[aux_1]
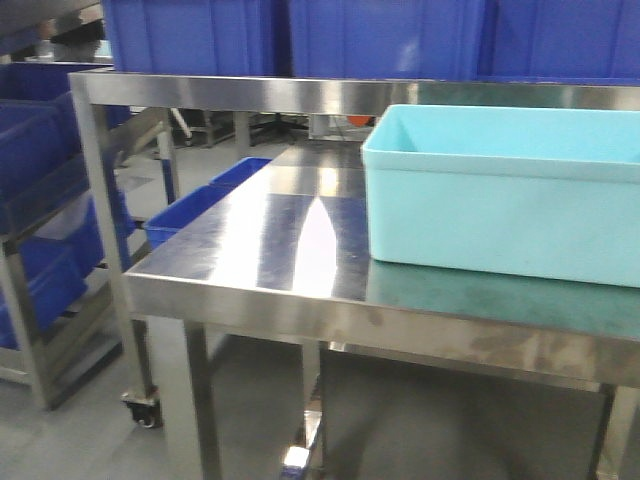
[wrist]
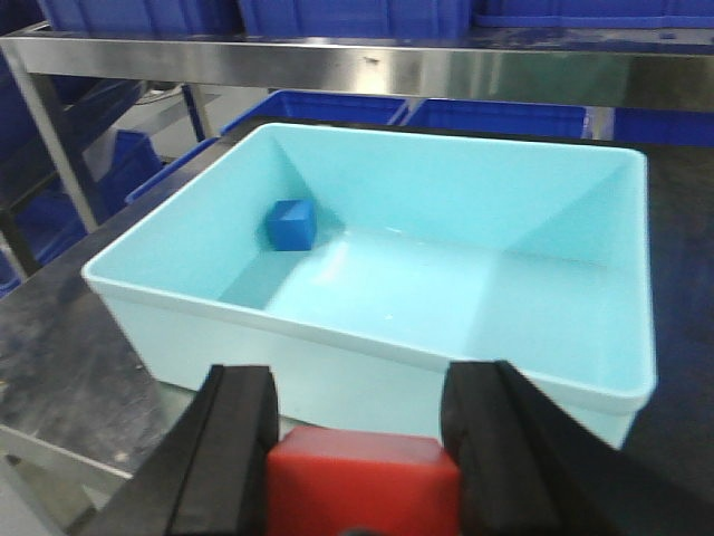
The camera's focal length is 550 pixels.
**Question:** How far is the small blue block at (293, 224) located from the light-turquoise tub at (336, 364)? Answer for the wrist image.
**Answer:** 213 mm

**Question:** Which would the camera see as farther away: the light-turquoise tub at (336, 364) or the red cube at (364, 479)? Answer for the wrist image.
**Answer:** the light-turquoise tub

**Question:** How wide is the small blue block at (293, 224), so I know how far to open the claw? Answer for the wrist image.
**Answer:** 47 mm

